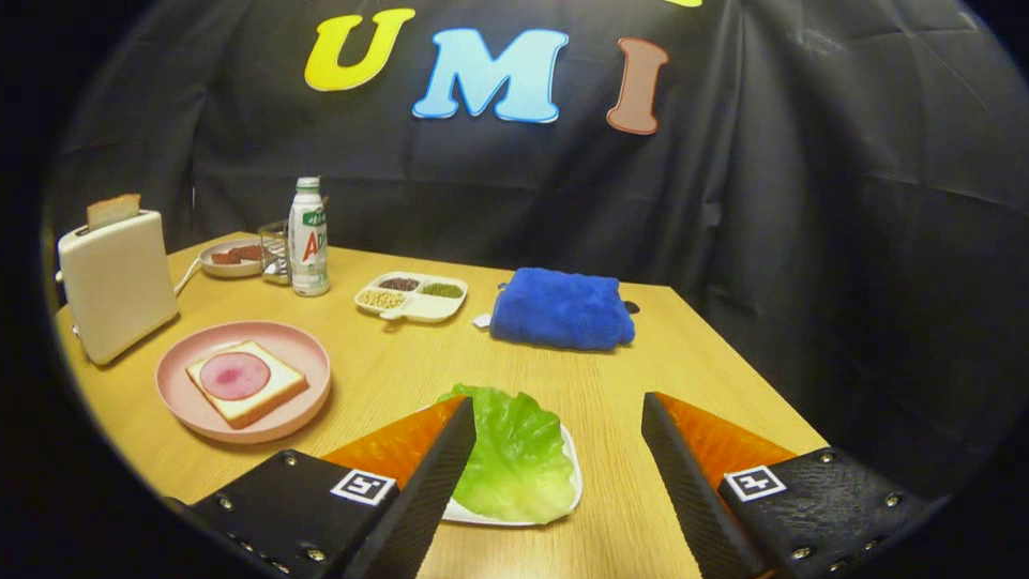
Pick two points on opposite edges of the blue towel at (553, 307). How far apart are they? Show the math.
Actual size ≈ 17.9 cm
Edge pixels: (496, 301), (628, 317)
Apparent size = √((628 - 496)² + (317 - 301)²) = 133 px
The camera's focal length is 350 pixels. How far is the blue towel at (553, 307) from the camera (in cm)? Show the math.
Distance from the camera = focal length × actual size / apparent size = 350 × 17.9 / 133 = 47.1 cm
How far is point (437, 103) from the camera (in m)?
0.741
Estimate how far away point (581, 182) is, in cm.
83.9
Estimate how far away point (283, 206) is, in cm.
74.1
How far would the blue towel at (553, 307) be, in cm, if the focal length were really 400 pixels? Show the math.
Distance from the camera = focal length × actual size / apparent size = 400 × 17.9 / 133 = 53.8 cm
